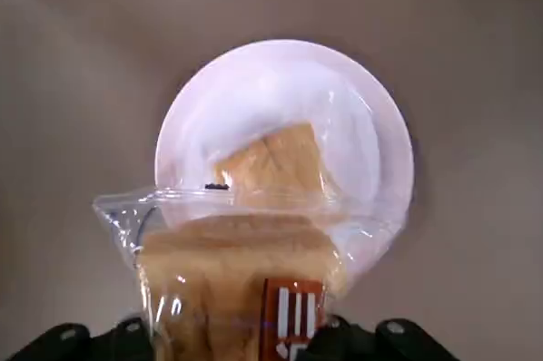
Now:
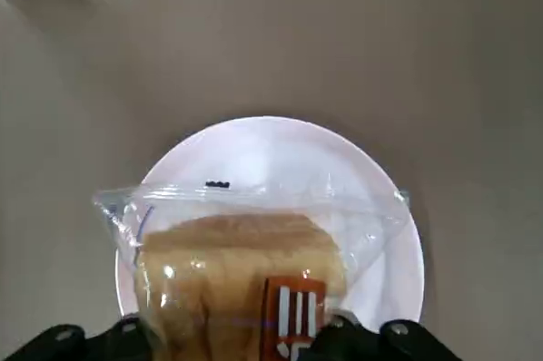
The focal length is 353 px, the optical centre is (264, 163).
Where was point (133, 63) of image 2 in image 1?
[139, 20]
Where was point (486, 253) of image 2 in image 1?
[471, 134]
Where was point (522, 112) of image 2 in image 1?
[488, 7]
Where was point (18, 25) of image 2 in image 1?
[30, 4]
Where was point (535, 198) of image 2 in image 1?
[507, 80]
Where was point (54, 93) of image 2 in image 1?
[74, 60]
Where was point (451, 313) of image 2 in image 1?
[448, 189]
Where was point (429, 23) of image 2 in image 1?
out of view
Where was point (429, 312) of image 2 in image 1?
[429, 191]
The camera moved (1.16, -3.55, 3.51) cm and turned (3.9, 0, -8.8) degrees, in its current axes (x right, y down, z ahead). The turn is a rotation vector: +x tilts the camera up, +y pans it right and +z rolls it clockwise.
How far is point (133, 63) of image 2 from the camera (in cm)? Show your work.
Match in image 1: (139, 20)
Lens distortion: small
Without the rotation = (139, 20) rotated by (-3.9, 0, 8.8) degrees = (163, 30)
Shift in y = 30 - 63 = -33 px
Pixels from centre = 30 - 163 = -133 px
Depth = (focal length · move down - pixels from centre · move ahead) / shift = (353 · (-3.55) - (-133) · 3.51) / (-33) = (-1253.15 - (-466.83)) / (-33) = -786.32 / (-33) = 23.8 cm
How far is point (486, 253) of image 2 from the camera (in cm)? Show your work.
Match in image 1: (471, 134)
Lens distortion: small
Without the rotation = (471, 134) rotated by (-3.9, 0, 8.8) degrees = (471, 190)
Shift in y = 190 - 253 = -63 px
Pixels from centre = 190 - 163 = 27 px
Depth = (focal length · move down - pixels from centre · move ahead) / shift = (353 · (-3.55) - 27 · 3.51) / (-63) = (-1253.15 - 94.77) / (-63) = -1347.92 / (-63) = 21.4 cm
